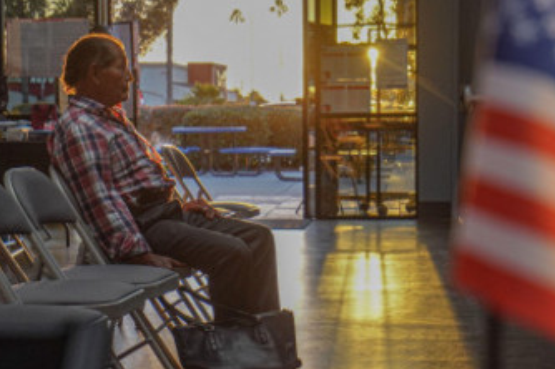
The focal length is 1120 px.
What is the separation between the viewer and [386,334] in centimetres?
529

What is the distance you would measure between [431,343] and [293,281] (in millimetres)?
1905

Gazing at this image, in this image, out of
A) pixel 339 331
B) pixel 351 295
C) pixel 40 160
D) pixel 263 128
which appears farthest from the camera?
pixel 263 128

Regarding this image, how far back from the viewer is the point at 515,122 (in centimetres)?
63

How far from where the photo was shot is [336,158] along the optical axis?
35.8 feet

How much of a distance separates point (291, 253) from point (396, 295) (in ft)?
6.32

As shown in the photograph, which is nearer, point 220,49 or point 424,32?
point 424,32

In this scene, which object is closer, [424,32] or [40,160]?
[40,160]

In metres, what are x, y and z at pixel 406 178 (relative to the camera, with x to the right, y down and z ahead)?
(1.27, -0.06, 11.04)

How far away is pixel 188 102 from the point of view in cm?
1725

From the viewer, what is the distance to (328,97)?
11.0m

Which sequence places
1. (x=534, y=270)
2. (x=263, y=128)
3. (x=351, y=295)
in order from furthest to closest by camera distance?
1. (x=263, y=128)
2. (x=351, y=295)
3. (x=534, y=270)

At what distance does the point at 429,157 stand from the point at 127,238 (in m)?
7.11

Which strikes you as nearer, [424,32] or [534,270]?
[534,270]

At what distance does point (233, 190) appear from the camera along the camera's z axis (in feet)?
45.6

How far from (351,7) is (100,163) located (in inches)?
281

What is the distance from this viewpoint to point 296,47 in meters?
11.5

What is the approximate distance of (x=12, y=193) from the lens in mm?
3887

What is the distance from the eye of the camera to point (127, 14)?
1160 cm

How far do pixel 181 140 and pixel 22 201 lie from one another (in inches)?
521

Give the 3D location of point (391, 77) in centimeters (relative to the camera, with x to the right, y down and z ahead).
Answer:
(112, -105, 1098)

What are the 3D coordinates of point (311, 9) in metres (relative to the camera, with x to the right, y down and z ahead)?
(0.33, -1.71, 10.91)

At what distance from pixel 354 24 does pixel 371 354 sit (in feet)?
21.6
